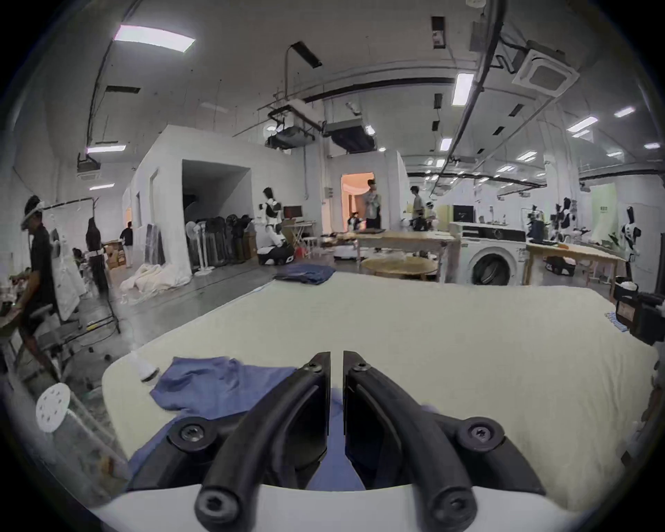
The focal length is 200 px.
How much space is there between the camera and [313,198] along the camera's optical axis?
20.125 ft

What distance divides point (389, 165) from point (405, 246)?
5300 millimetres

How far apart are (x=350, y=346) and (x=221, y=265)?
174.78 inches

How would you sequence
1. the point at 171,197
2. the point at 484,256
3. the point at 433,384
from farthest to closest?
1. the point at 171,197
2. the point at 484,256
3. the point at 433,384

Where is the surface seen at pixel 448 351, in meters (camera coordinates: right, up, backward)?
(0.295, -0.217, -0.417)

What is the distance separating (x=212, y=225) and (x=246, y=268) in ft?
4.559

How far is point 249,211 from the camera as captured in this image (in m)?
4.701

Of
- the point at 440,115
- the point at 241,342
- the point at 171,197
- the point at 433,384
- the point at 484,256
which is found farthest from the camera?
the point at 440,115

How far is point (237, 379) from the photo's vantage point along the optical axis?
337 millimetres

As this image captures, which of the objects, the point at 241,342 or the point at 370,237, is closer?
the point at 241,342

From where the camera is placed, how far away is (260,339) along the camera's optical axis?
49.9 cm

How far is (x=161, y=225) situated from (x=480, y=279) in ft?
15.508

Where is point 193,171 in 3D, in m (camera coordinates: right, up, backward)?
(-3.217, 2.200, -3.473)

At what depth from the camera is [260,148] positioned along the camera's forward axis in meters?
4.613

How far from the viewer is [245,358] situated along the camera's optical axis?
416mm

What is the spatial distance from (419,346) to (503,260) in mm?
1325

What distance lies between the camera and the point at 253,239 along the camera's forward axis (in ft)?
15.448

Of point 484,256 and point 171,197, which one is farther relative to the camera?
point 171,197

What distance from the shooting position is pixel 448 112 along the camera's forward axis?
17.257 feet

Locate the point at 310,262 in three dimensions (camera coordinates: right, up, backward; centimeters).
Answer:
(-45.6, 7.7, -401.8)

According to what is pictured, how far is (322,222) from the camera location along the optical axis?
628.6 cm

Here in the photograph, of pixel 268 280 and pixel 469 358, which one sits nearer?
pixel 469 358

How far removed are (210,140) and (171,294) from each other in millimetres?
3314
